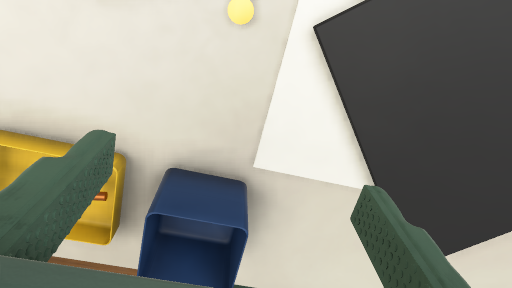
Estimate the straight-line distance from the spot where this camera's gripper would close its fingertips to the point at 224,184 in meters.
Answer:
0.24

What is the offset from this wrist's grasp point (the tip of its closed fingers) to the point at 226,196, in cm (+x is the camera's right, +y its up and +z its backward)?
(-2.6, -4.2, -21.7)

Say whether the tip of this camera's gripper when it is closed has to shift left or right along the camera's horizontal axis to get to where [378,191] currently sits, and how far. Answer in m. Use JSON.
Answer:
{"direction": "right", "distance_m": 0.061}

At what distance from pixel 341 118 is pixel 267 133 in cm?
8.6

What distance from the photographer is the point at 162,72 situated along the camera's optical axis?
1.174 feet

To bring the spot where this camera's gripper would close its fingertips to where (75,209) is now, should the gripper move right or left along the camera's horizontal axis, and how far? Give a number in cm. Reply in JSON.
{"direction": "left", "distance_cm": 5.2}

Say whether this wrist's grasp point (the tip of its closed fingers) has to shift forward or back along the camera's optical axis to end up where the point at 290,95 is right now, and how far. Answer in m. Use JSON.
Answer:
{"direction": "forward", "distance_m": 0.219}

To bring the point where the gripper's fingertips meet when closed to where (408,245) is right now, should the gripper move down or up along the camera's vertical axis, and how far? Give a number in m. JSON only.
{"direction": "down", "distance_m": 0.019}

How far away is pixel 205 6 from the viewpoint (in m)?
0.33

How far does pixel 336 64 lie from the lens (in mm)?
345

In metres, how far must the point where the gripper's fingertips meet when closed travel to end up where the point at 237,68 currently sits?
0.23

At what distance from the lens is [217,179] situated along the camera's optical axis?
0.40 m

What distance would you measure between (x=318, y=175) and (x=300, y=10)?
0.19 meters

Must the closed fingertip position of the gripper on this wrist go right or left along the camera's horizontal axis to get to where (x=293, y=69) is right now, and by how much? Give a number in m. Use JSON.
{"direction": "right", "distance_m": 0.047}

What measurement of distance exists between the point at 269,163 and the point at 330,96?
10.5 cm

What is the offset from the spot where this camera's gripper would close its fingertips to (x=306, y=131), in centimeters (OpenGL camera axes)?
(6.5, 3.0, -23.6)

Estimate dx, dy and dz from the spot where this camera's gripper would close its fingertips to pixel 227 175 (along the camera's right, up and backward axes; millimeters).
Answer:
(-28, -23, -258)

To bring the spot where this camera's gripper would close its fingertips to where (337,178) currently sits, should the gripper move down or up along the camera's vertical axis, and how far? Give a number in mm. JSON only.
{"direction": "down", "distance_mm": 27}

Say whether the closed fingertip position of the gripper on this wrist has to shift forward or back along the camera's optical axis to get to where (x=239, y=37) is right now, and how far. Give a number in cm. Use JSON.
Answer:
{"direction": "forward", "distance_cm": 19.5}

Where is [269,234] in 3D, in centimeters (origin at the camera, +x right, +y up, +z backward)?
(1.8, -12.0, -44.8)
